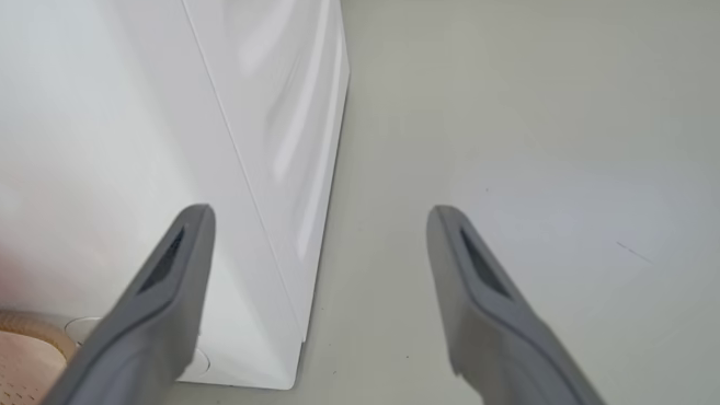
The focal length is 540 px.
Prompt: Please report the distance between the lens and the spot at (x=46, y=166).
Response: about 24.6 cm

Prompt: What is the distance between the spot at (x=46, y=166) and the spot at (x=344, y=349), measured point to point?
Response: about 31.4 cm

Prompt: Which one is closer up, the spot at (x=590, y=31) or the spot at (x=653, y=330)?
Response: the spot at (x=653, y=330)

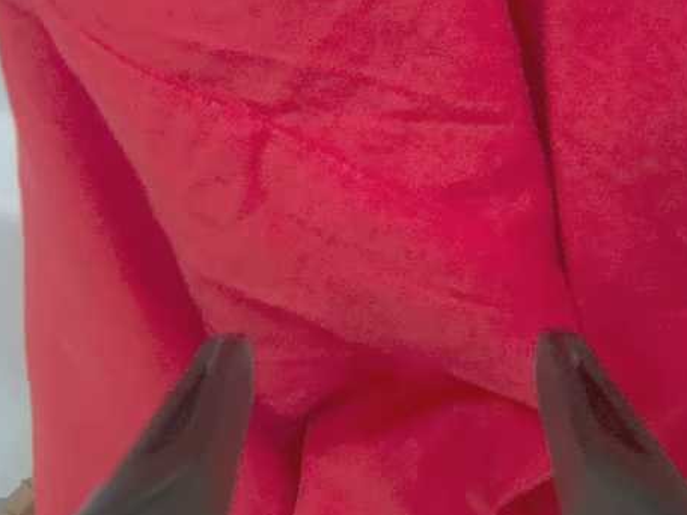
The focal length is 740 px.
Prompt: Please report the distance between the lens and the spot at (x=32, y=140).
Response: about 12.9 cm

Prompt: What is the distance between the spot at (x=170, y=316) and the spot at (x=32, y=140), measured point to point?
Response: about 3.8 cm

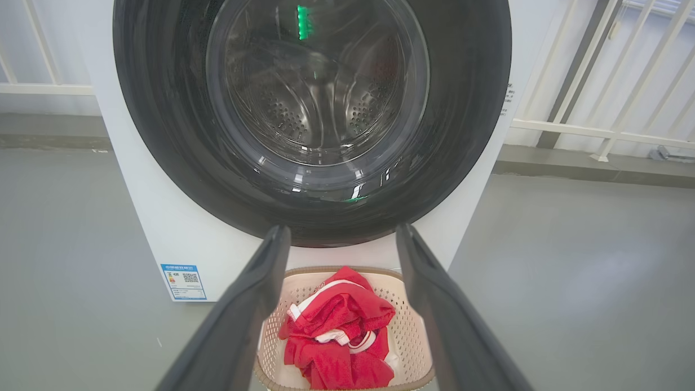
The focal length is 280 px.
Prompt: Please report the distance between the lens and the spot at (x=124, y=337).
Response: about 52.3 cm

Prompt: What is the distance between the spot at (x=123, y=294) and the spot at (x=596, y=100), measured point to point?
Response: about 214.7 cm

